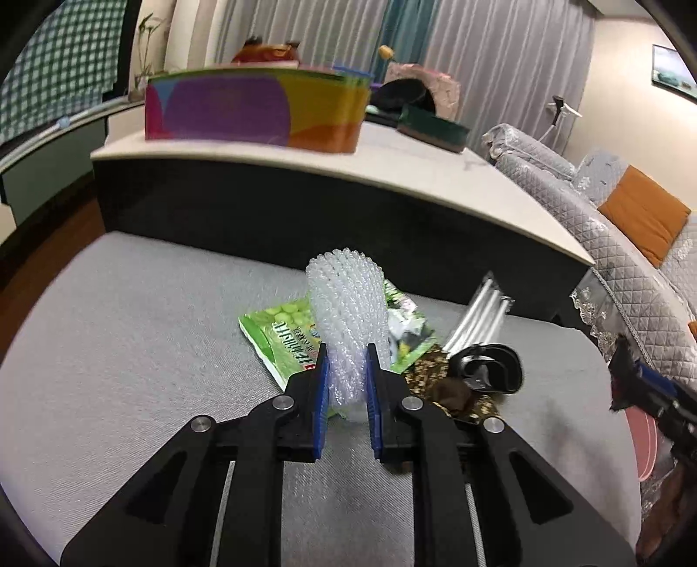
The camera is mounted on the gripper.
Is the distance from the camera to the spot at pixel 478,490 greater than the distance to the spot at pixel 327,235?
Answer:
Nope
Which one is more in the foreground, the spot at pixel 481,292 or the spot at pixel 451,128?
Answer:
The spot at pixel 481,292
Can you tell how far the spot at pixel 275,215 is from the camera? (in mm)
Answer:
212 mm
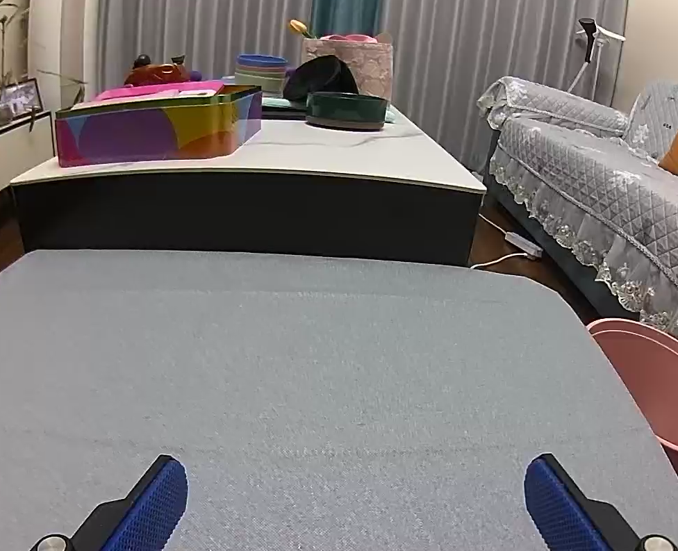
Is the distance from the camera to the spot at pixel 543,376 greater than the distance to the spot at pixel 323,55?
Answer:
Nope
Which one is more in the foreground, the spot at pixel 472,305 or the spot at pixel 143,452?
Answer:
The spot at pixel 143,452
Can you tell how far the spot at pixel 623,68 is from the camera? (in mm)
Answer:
1856 mm
